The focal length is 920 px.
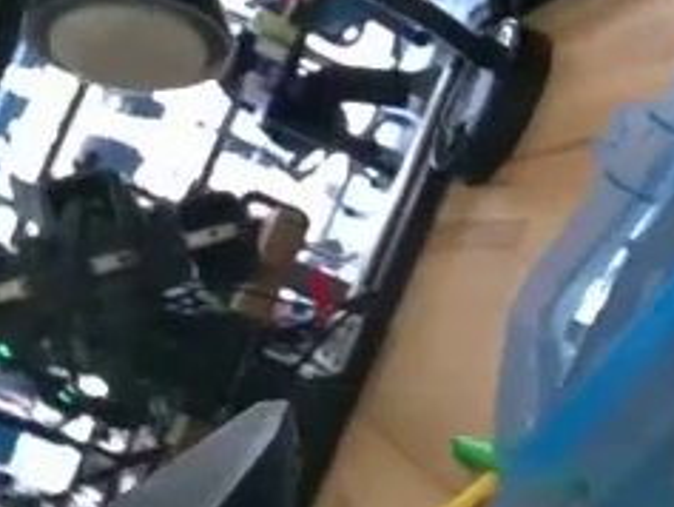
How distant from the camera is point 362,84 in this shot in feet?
12.513

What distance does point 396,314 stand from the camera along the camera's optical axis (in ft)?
2.453

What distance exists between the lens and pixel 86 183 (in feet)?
2.075

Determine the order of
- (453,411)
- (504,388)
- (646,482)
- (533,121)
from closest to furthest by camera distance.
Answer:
(646,482)
(504,388)
(453,411)
(533,121)

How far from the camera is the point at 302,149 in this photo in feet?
12.543

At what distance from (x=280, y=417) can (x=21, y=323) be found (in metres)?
0.503

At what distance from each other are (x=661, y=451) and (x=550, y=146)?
287 mm

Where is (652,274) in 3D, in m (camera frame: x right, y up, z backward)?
(0.140, -0.009, -0.400)

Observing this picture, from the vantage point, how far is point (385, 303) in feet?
2.480

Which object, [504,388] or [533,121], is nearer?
[504,388]

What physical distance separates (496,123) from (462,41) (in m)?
0.076

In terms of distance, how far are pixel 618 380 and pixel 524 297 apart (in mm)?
145

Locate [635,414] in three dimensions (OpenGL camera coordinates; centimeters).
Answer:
(11.2, -6.0, -33.8)

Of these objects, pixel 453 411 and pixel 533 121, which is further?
pixel 533 121

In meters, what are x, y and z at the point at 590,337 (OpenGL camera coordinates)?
(0.120, -0.040, -0.429)

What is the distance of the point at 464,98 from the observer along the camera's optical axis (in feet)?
2.334

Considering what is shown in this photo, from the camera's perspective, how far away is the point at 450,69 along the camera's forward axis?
0.829 m

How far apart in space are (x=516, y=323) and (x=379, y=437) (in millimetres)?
217

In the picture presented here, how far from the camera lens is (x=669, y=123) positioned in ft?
1.385

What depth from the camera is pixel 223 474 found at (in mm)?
85

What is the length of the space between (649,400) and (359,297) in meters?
0.452

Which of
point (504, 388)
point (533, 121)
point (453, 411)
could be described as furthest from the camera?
point (533, 121)

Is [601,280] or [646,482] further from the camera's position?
[601,280]
